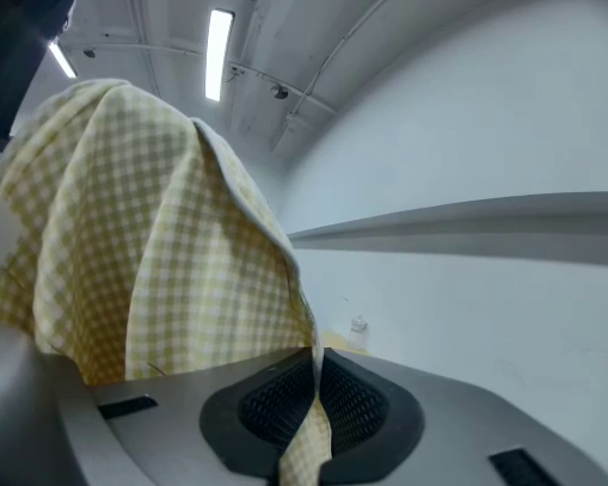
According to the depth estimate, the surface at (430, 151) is 0.685 metres from the camera.
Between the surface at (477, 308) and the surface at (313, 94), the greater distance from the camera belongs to the surface at (313, 94).
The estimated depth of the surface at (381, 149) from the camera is 1.034 metres.
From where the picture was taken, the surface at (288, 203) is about 2.765 metres away.
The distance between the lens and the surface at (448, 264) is 0.610 metres.
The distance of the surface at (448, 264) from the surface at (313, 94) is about 2.328 metres.
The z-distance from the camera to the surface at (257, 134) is 3.300 metres.
